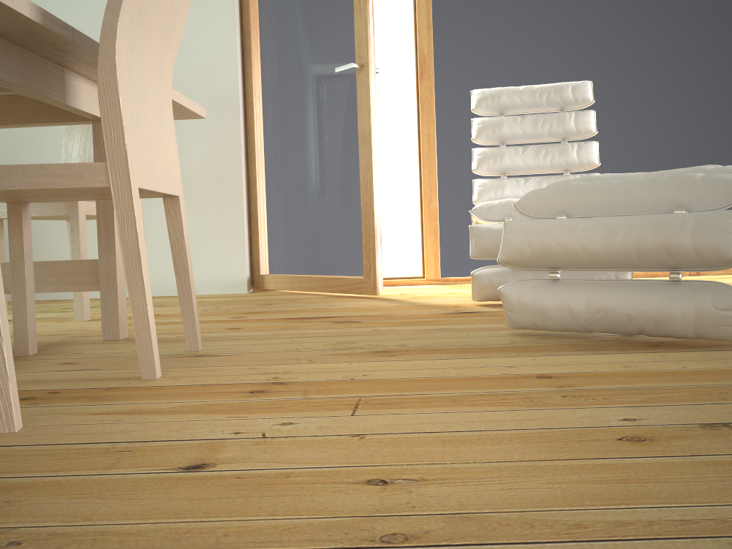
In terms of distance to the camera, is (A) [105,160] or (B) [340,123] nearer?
(A) [105,160]

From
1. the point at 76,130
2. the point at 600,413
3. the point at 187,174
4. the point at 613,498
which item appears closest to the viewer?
the point at 613,498

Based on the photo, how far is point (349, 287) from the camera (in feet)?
9.59

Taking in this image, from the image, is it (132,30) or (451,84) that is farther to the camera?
(451,84)

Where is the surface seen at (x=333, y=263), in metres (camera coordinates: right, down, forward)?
(-0.15, -0.05, 3.01)

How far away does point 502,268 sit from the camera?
2.39m

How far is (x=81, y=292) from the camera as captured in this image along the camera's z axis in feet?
7.71

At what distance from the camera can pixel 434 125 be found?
3418 millimetres

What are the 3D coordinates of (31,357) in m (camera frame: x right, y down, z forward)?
(-0.83, 0.21, 1.62)

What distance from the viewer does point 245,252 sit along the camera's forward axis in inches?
132

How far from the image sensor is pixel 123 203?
1.29 m

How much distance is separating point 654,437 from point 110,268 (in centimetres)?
151

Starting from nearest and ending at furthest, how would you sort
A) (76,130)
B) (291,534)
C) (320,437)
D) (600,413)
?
(291,534)
(320,437)
(600,413)
(76,130)

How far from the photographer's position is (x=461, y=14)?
340 centimetres

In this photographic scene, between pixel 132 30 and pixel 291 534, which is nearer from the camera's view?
pixel 291 534

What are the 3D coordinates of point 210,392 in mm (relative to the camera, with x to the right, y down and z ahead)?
(-282, 213, 1179)

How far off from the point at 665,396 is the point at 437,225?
8.06ft

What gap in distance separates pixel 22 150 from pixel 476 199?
2.33 meters

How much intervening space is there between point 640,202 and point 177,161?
1.15 metres

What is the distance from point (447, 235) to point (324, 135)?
2.96 feet

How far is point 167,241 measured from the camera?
335 centimetres

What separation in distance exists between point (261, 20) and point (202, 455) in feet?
9.58

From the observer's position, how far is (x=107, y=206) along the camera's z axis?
72.5 inches
